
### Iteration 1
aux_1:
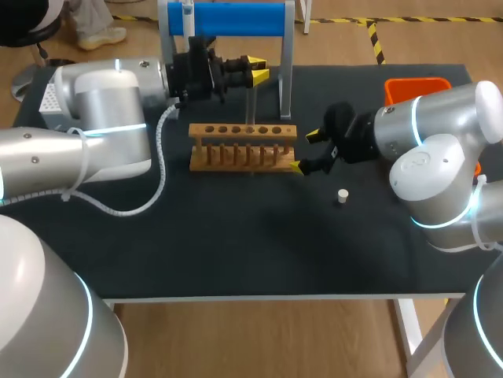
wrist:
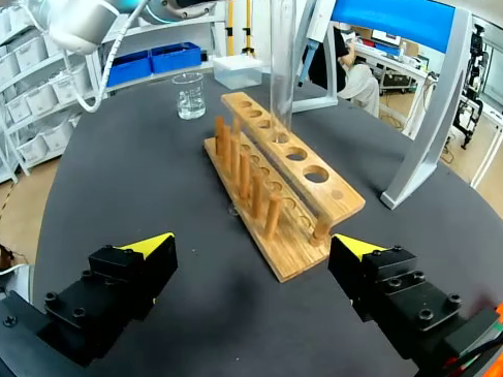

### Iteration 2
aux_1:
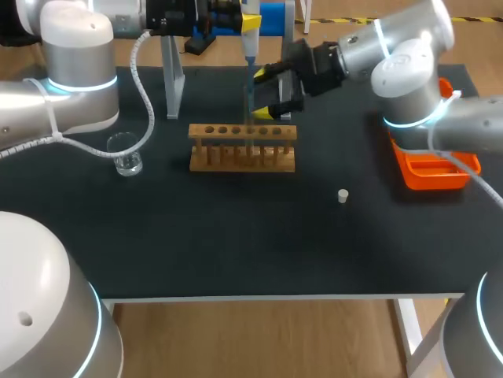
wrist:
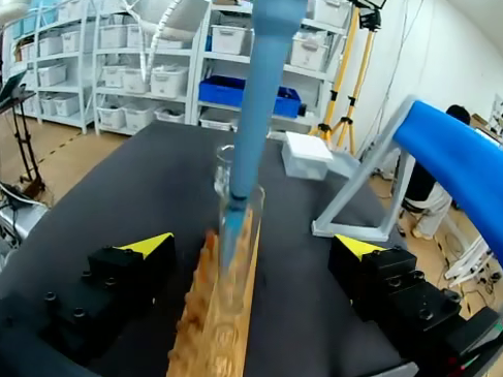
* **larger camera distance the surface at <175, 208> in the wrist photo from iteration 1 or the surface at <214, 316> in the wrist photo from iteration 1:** surface at <175, 208> in the wrist photo from iteration 1
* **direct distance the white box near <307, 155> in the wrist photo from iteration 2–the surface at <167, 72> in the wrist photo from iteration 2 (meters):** 1.65
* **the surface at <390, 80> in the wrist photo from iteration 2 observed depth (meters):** 1.87
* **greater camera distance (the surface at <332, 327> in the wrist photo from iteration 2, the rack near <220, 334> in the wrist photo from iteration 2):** surface at <332, 327> in the wrist photo from iteration 2
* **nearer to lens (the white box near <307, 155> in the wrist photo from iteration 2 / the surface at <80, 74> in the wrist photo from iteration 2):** white box near <307, 155> in the wrist photo from iteration 2
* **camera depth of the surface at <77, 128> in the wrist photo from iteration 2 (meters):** 2.04
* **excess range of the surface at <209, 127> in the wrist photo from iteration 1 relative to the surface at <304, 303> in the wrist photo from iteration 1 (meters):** 0.22
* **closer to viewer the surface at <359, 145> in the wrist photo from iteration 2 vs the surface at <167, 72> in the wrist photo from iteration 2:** surface at <167, 72> in the wrist photo from iteration 2
